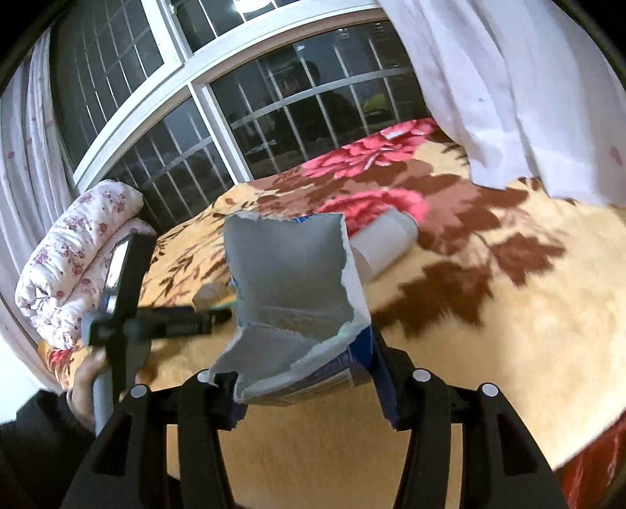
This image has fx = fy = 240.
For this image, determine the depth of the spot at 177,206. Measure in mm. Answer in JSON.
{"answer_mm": 887}

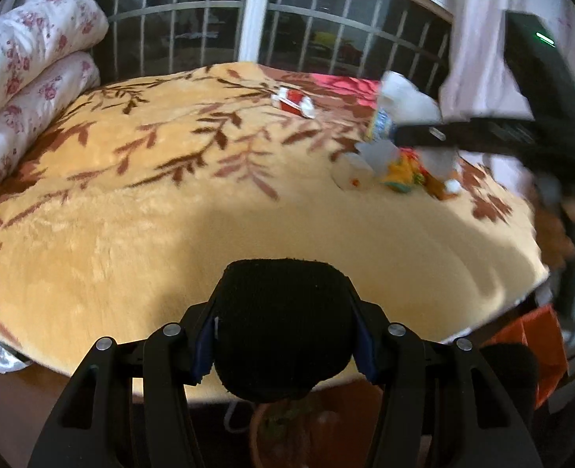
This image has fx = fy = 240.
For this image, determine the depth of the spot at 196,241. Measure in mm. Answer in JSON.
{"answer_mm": 174}

